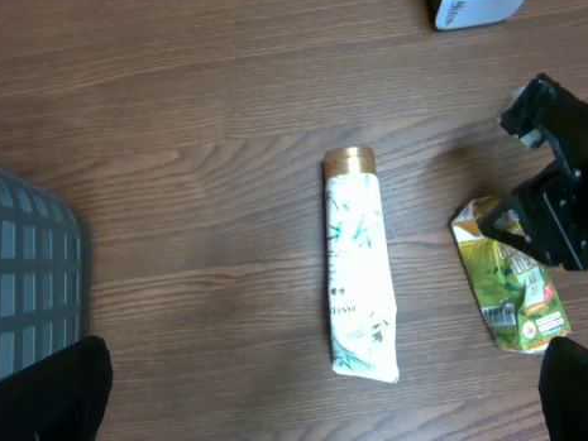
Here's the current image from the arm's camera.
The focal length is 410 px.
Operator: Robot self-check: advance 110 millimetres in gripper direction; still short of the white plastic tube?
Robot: Yes.
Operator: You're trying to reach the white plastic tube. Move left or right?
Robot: Right, that's it.
